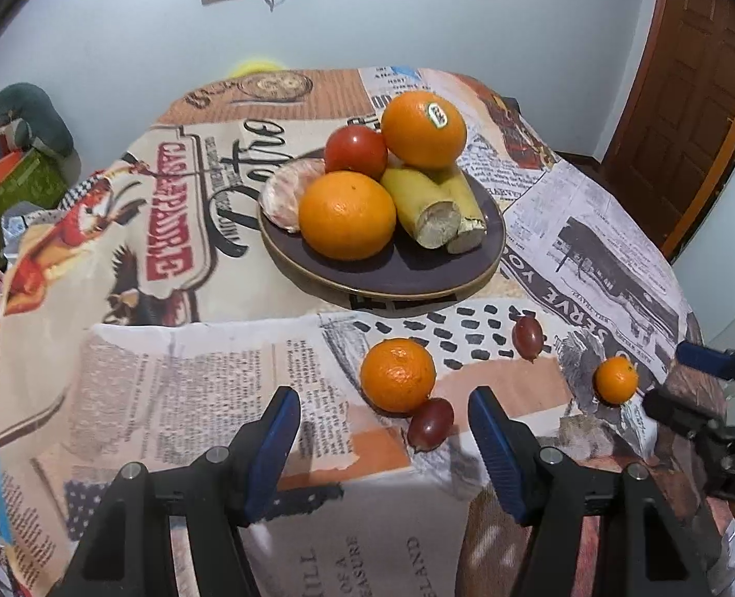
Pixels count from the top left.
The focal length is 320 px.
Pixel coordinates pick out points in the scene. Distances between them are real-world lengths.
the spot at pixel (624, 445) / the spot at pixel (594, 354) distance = 0.073 m
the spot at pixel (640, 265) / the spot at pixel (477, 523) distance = 0.320 m
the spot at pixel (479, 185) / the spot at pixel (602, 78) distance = 1.965 m
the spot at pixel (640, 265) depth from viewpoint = 0.254 m
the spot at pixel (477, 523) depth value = 0.116 m
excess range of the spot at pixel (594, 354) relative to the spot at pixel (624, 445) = 0.046 m
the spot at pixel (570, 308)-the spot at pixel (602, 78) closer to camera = The spot at pixel (570, 308)
